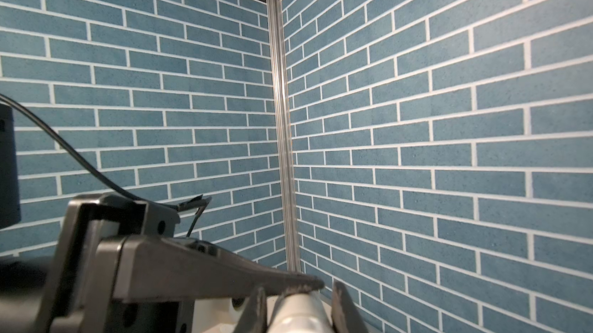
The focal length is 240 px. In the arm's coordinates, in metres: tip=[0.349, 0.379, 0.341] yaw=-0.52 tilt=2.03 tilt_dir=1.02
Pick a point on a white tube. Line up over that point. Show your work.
White tube: pixel (300, 326)
Where the gripper would land: (293, 298)
Gap right in the image ~ 0.002 m
Gap up in the image ~ -0.028 m
Image right, in the arm's axes = (cos(yaw), sin(yaw)) = (cos(-0.52), sin(-0.52)) = (0.868, -0.497)
Image up, in the arm's axes = (-sin(yaw), cos(yaw)) = (0.497, 0.868)
Move = gap right * image right + gap up * image up = 0.002 * (0.868, -0.497) + (-0.028) * (0.497, 0.868) = (-0.012, -0.025) m
Target = tip + move = (0.349, 0.379) + (-0.012, -0.025) = (0.337, 0.354) m
Distance to move = sqrt((-0.012)**2 + (-0.025)**2) = 0.028 m
Lined up already (within 0.02 m)? 0.028 >= 0.02, so no
